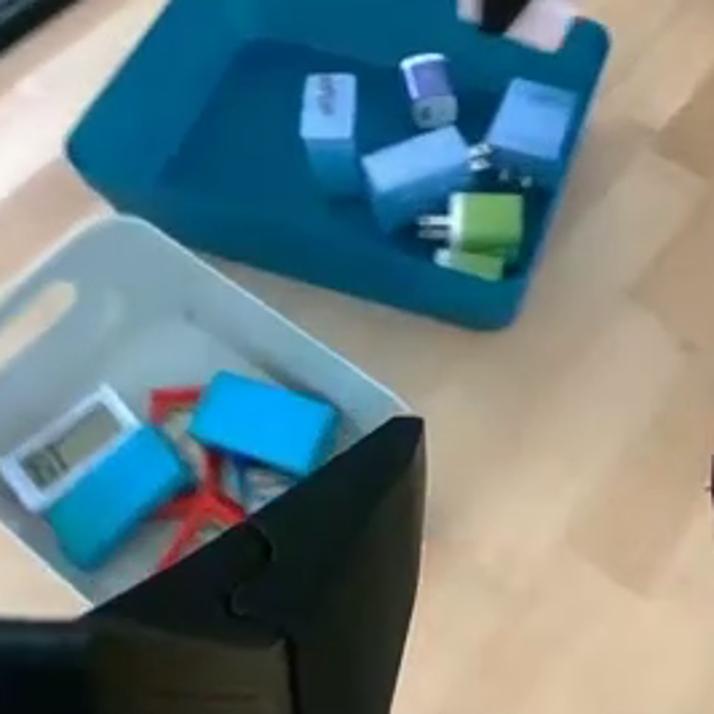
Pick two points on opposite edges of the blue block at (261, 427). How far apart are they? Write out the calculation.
True size ≈ 4.0 cm
Endpoints: (250, 464), (277, 382)
Size in the image = √((277 - 250)² + (464 - 382)²) = 86 px
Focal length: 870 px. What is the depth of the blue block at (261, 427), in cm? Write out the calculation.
Depth = focal length × true size / size in the image = 870 × 4.0 / 86 = 40.5 cm
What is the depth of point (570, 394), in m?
0.453
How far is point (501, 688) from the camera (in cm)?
38.4
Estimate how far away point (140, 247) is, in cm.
41.1
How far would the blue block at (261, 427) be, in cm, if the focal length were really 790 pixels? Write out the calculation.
Depth = focal length × true size / size in the image = 790 × 4.0 / 86 = 36.7 cm
